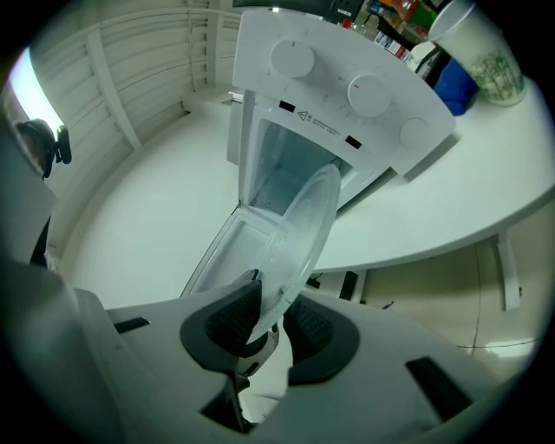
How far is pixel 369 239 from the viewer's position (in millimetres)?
162

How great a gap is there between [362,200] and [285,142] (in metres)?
0.356

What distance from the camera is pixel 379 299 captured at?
668 mm

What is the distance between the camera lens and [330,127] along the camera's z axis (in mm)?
151

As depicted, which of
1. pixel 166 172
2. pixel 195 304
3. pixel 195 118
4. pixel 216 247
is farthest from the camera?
pixel 195 118

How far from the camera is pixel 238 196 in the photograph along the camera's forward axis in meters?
0.407

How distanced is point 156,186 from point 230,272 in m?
1.252

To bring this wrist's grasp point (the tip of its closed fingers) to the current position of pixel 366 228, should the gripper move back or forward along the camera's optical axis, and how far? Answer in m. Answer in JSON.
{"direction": "forward", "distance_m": 0.075}

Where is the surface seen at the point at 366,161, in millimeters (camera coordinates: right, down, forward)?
(135, -87, 163)

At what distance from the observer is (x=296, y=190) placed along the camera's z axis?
52.2cm

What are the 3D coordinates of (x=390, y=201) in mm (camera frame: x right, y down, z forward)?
(166, -27, 154)

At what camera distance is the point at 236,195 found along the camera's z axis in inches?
42.21

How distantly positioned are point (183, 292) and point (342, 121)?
49.4 centimetres

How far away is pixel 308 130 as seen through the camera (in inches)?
6.63

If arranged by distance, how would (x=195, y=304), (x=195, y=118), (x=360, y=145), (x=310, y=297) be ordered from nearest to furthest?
(x=195, y=304), (x=310, y=297), (x=360, y=145), (x=195, y=118)

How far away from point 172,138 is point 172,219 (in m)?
1.202

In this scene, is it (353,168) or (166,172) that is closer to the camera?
(353,168)

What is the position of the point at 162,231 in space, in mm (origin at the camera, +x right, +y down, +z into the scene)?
(-877, 84, 840)

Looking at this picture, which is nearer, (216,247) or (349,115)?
(349,115)

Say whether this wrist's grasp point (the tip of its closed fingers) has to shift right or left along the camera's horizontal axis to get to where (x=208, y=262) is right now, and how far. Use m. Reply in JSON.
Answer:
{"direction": "left", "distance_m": 0.184}

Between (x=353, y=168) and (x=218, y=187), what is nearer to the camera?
(x=353, y=168)

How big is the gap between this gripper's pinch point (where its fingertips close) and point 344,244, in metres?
0.170

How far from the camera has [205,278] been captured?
331 mm

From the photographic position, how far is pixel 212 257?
351 mm

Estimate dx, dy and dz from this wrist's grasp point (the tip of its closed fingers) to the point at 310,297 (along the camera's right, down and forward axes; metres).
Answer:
(0.031, 0.000, -0.025)

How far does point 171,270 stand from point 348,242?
3.498 feet

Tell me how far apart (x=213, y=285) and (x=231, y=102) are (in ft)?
3.416
